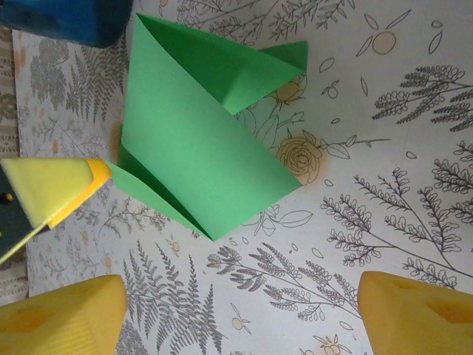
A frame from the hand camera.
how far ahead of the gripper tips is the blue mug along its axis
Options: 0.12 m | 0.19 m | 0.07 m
0.19 m
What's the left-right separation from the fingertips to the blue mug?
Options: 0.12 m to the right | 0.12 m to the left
0.12 m to the left
